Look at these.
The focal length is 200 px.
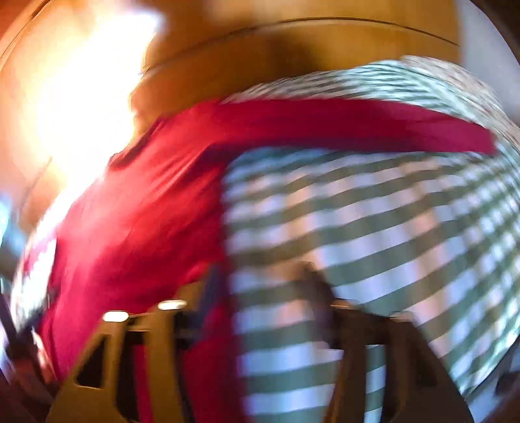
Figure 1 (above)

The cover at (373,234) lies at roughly 5.4 in from the camera.
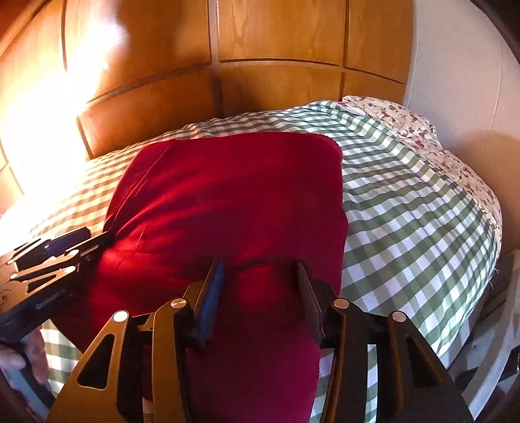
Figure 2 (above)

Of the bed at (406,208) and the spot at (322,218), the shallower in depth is the spot at (322,218).
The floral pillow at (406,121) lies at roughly 16.9 in from the camera.
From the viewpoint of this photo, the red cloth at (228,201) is 5.8 in away.
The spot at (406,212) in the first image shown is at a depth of 5.5 in.
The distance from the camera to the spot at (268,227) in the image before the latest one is 6.5 in.
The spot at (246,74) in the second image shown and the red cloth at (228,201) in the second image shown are 17.4 in apart.
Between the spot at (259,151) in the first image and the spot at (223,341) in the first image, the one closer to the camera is the spot at (223,341) in the first image.
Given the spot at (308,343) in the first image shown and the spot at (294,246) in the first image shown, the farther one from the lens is the spot at (294,246) in the first image shown.
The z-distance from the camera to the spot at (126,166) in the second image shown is 11.2 in.
